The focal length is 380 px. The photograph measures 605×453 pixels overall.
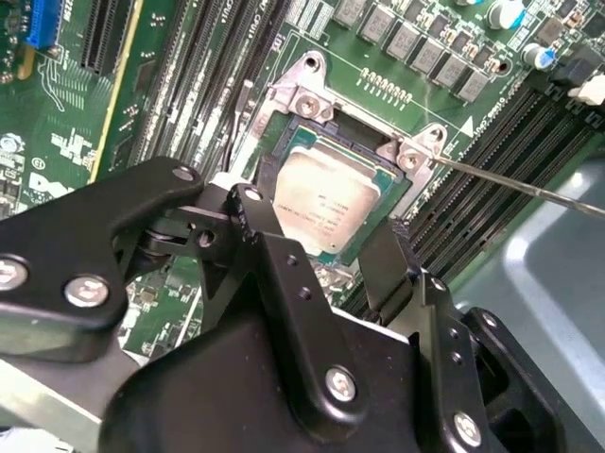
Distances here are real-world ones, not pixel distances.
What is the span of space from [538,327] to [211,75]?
15.9cm

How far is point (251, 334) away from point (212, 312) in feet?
0.111

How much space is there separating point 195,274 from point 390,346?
0.408 feet

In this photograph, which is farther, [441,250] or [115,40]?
[441,250]

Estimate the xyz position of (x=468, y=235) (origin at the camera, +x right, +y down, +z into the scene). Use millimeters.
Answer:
(77, 5, 172)

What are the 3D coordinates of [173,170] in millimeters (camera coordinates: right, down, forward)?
(-35, -15, 104)

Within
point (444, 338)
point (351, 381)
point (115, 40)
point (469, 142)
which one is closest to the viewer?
point (351, 381)

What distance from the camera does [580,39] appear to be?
0.130 meters

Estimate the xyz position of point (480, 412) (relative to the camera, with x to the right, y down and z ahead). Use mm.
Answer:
(36, 37, 73)

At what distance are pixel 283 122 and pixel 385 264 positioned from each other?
66 mm

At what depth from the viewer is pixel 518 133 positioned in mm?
147

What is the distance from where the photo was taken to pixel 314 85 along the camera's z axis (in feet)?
0.446

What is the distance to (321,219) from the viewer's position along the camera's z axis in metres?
0.161

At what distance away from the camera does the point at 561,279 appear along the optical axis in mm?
150

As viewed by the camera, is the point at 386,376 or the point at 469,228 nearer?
the point at 386,376

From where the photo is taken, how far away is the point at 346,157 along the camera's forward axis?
148 millimetres

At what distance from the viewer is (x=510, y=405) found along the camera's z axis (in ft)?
0.298

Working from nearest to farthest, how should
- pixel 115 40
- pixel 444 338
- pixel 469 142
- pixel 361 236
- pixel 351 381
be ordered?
pixel 351 381 → pixel 444 338 → pixel 115 40 → pixel 469 142 → pixel 361 236

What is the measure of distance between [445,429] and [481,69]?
123 mm

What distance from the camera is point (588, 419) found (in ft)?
0.391

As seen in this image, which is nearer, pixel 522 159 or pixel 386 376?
pixel 386 376

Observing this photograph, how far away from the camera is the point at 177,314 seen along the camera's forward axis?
203mm

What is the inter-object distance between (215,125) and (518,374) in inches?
5.02
